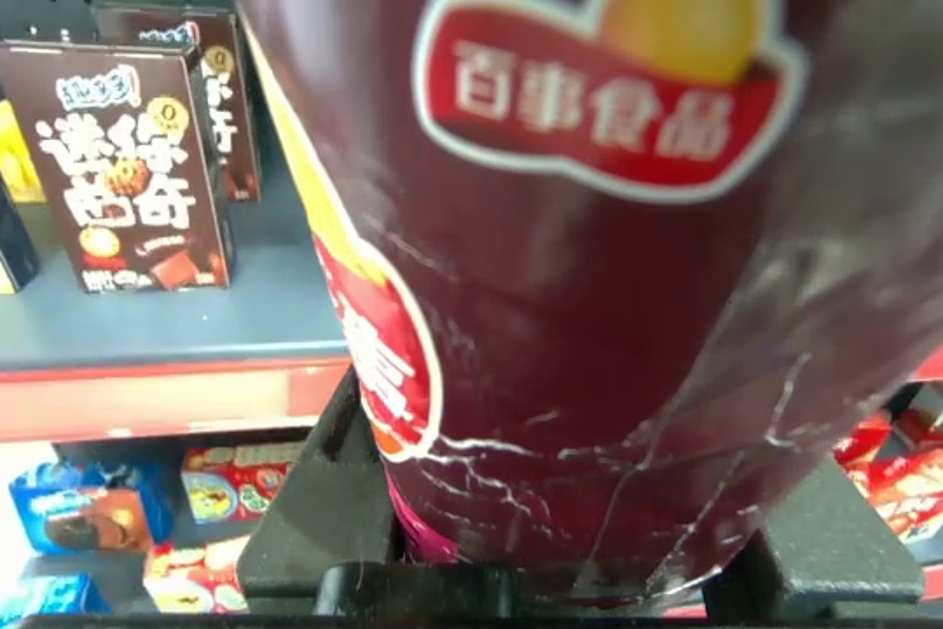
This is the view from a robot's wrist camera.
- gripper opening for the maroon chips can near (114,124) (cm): 9
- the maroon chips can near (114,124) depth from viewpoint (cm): 31
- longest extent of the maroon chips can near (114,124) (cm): 14
